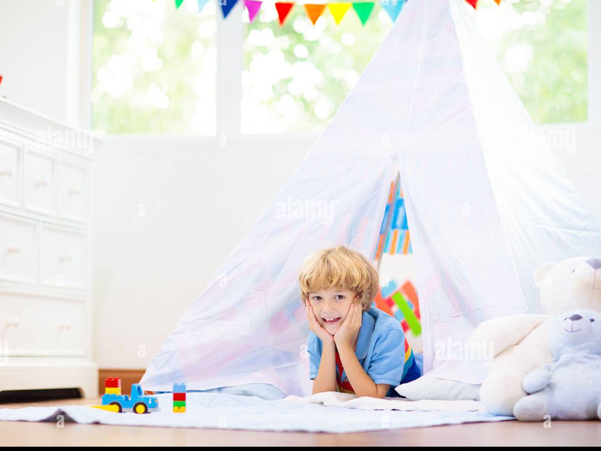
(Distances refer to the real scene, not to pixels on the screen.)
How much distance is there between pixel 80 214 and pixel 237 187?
2.18 ft

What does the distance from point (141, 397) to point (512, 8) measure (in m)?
2.34

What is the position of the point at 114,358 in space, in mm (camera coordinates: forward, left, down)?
(3470, 782, 559)

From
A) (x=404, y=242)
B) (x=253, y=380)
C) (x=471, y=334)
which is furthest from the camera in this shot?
(x=404, y=242)

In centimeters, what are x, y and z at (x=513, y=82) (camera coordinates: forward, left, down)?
(339, -88, -59)

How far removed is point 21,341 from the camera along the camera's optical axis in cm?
281

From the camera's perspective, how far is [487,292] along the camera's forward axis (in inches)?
87.1

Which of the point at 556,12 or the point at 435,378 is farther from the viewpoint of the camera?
the point at 556,12

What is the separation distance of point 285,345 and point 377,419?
0.90 meters

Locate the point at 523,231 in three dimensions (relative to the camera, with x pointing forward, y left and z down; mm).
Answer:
(2362, -641, 19)

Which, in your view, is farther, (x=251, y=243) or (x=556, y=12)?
(x=556, y=12)

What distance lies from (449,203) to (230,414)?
0.94m

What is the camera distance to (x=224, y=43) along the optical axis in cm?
359

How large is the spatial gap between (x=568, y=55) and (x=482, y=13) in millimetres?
392

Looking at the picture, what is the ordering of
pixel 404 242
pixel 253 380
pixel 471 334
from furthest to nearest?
pixel 404 242
pixel 253 380
pixel 471 334

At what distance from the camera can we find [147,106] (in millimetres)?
3663

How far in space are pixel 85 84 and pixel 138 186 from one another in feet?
1.77

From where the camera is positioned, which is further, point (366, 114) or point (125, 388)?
point (125, 388)

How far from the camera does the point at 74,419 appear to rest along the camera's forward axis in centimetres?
170

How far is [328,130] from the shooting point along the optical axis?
2.64 meters

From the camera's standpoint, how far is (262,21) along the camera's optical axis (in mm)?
3585

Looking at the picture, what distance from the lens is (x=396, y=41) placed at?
2.73 m

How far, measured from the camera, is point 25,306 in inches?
112
